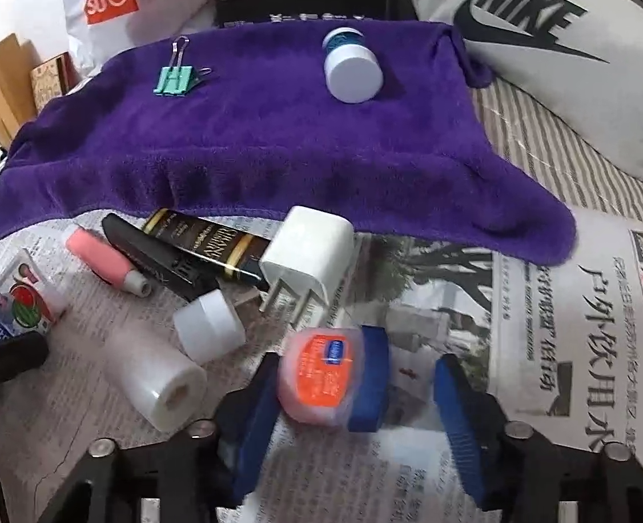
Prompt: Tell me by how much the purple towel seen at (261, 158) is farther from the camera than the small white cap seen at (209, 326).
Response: 24 mm

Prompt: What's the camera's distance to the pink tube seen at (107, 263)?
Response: 151 mm

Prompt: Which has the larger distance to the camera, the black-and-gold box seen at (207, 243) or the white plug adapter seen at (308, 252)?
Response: the black-and-gold box

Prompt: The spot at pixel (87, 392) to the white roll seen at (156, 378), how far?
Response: 60 mm

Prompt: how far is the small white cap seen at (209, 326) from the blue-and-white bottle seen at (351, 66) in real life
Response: 175 mm

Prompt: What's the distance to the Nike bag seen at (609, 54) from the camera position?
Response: 138 mm

